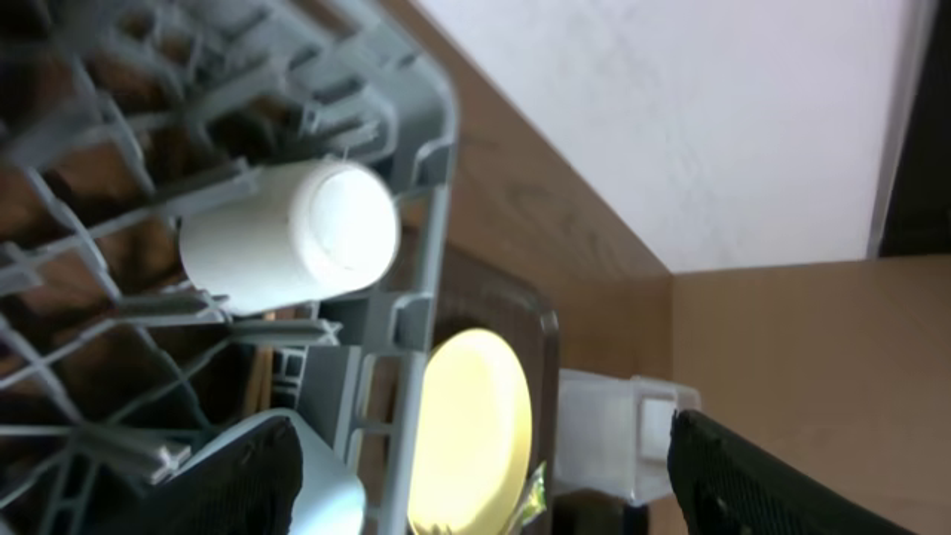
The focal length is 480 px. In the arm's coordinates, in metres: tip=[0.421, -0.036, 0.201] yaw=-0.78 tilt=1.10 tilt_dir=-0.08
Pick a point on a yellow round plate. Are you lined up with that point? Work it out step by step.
Yellow round plate: at (473, 436)
Spot straight below the gripper: (86, 382)
Offset right in the picture ≈ 0.294 m
Offset up in the picture ≈ -0.064 m
Picture right, in the arm's axes = (cos(yaw), sin(yaw)) = (cos(-0.78), sin(-0.78)) = (0.711, -0.703)
Picture up, in the arm's axes = (-sin(yaw), cos(yaw)) = (0.703, 0.711)
Move = offset right · picture right + offset up · picture up = 0.294 · (0.711, -0.703) + (-0.064) · (0.703, 0.711) = (0.164, -0.252) m
Goal = tip + move = (0.421, -0.036) + (0.164, -0.252) = (0.585, -0.288) m
Distance to move = √(0.164² + (-0.252)²) = 0.301 m
Lined up (within 0.02 m)? 0.301 ≥ 0.02, so no
